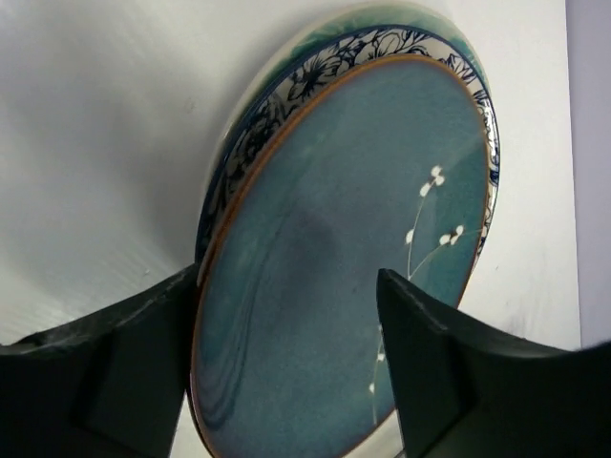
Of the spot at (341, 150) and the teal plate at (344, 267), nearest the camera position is the spot at (341, 150).
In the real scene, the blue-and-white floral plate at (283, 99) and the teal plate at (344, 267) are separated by 9.3 centimetres, point to point.
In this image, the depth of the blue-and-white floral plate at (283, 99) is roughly 15.1 centimetres.
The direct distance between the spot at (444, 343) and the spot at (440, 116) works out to 15.0 centimetres.
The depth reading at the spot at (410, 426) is 10.2 centimetres.
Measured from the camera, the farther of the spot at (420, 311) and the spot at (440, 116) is the spot at (440, 116).
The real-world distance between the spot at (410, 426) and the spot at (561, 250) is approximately 49.1 centimetres.
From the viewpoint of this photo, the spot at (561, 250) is 48.5 centimetres away.
